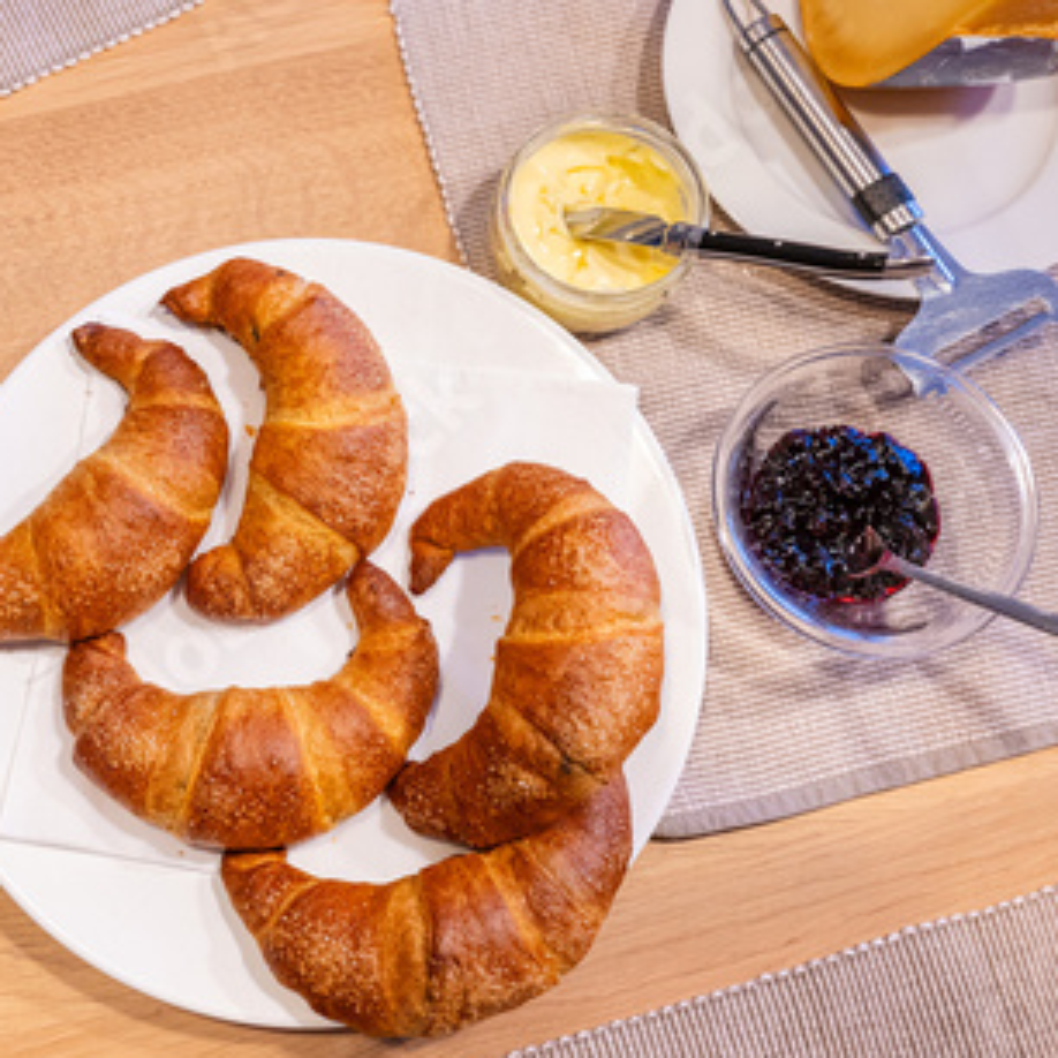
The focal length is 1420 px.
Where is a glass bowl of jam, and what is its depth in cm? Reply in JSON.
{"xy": [873, 496], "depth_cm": 50.7}
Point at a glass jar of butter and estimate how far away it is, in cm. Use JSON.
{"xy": [592, 184], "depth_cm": 52.9}
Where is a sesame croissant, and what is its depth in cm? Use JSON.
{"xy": [440, 924], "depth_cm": 45.3}
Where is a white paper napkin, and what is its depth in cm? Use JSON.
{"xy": [323, 627], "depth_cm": 50.5}
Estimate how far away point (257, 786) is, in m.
0.464
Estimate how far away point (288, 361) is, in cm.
49.2
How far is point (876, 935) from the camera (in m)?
0.517
